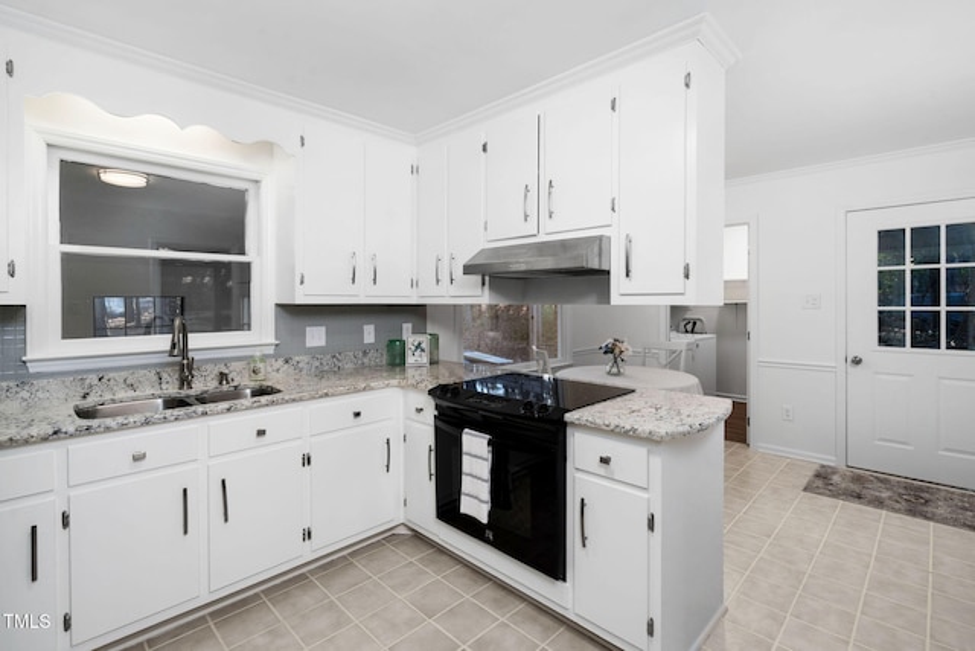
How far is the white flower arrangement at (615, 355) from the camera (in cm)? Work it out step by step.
Opposite edges: (614, 337), (614, 374)
Physical size ≈ 26.3 cm
Apparent size = 374 − 337 = 37 px
Focal length ≈ 470 px
Distance from the camera = focal length × physical size ÷ apparent size = 470 × 26.3 ÷ 37 = 334.1 cm
